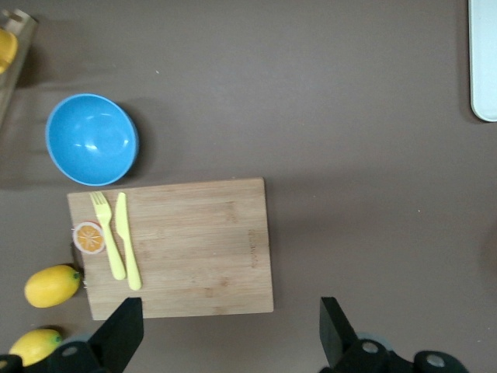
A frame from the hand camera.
How distant is the yellow knife @ (121, 207) from the gripper fingertips, in inches? Digits only. 15.5
how far is the hand from the orange slice @ (87, 235) at the finger tips
In inches, please. Digits only. 17.2
